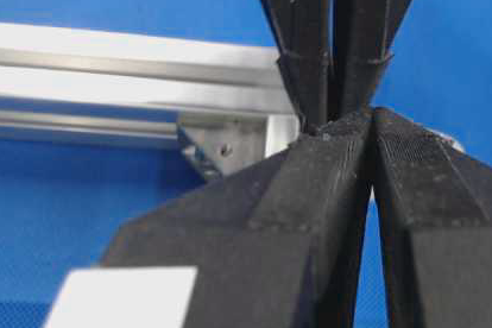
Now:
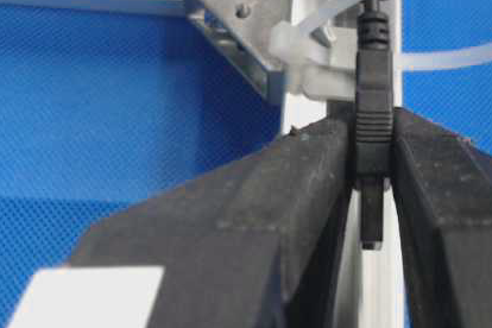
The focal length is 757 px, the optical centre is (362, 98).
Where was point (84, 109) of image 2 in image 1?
[93, 228]
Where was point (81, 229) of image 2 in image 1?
out of view
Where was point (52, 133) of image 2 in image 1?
[67, 248]
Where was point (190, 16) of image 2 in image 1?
[183, 150]
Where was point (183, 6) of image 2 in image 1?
[178, 143]
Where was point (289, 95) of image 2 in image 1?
hidden
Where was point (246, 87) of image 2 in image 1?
hidden
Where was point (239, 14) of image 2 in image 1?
[223, 152]
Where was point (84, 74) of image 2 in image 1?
[94, 198]
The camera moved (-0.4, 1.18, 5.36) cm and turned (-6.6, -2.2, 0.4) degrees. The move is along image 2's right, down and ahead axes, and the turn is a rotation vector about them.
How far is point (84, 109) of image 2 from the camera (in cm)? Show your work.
Match in image 1: (93, 228)
Lens distortion: small
Corrected for the turn = (93, 228) rotated by (6.6, 2.2, -0.4) degrees = (129, 140)
Disparity in x = 129 - 84 = 45 px
Pixels from centre = 129 - 362 = -233 px
Depth = (focal length · move right - pixels from centre · move ahead) / disparity = (757 · (-0.4) - (-233) · 5.36) / 45 = (-302.8 - (-1248.88)) / 45 = 946.08 / 45 = 21.0 cm
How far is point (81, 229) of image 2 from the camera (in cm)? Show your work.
Match in image 1: out of view, so can't triangulate
Depth by eye ≈ 19.5 cm
